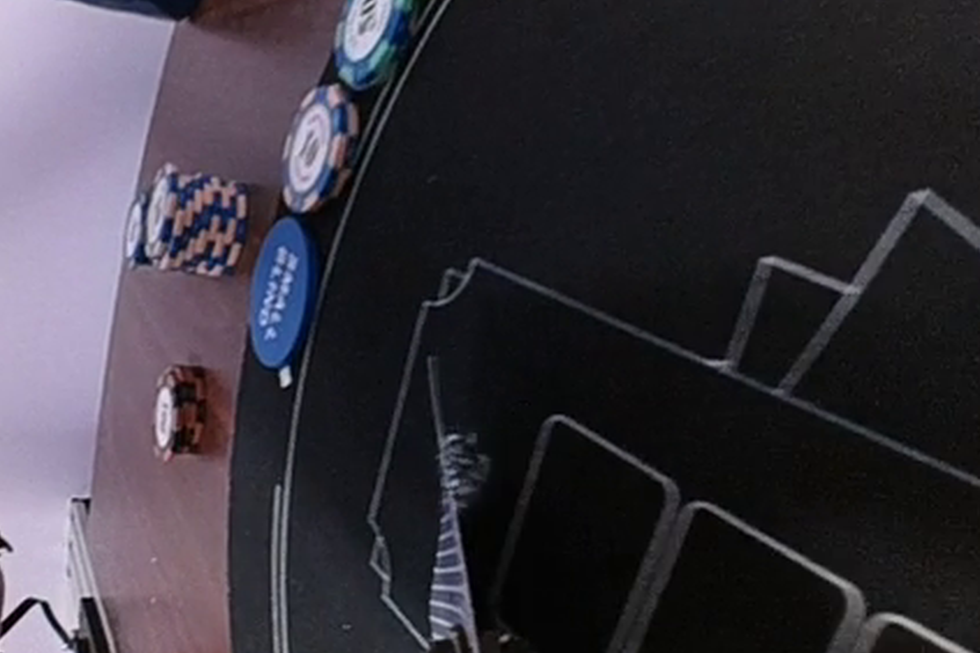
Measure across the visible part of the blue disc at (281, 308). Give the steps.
Real span ≈ 5.0 cm
Opposite edges: (273, 372), (294, 216)
Apparent span = √((294 − 273)² + (372 − 216)²) = 157 px
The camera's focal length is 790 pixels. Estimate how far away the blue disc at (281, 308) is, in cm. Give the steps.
Distance = focal length × real span / apparent span = 790 × 5.0 / 157 = 25.2 cm
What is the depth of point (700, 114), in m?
0.125
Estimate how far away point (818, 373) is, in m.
0.100
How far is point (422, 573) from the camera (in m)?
0.168
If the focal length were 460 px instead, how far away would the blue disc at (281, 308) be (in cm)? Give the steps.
Distance = focal length × real span / apparent span = 460 × 5.0 / 157 = 14.6 cm
